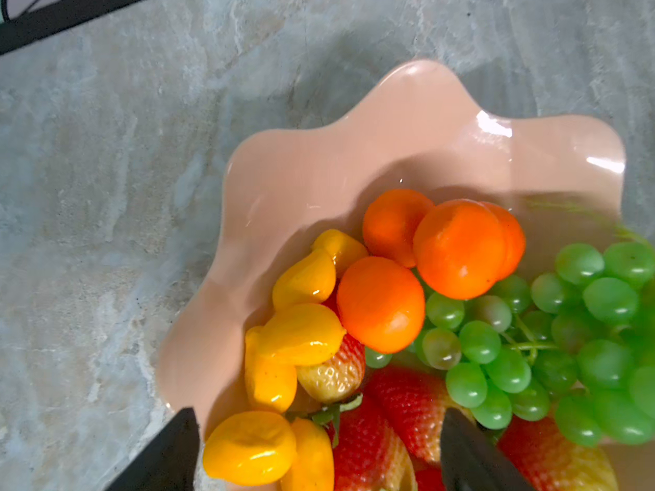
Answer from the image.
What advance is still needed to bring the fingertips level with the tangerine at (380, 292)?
7.1 cm
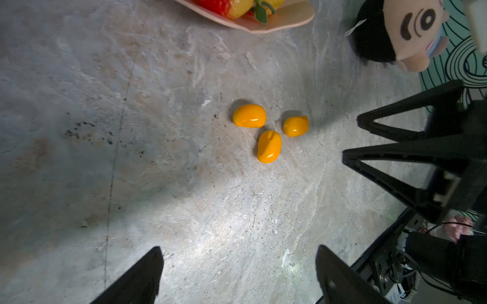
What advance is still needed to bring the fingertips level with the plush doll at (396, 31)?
22.8 cm
